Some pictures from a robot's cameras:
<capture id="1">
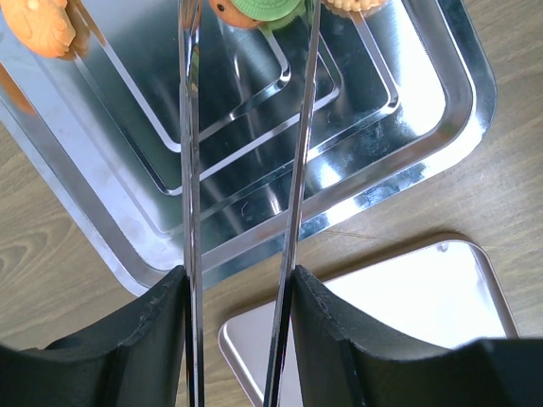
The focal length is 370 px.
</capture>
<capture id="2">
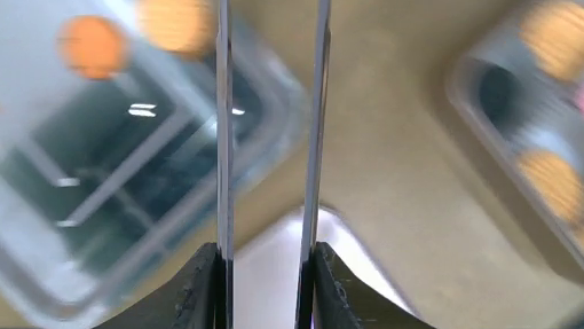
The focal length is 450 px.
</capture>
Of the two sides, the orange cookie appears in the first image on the left.
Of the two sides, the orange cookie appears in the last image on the left.
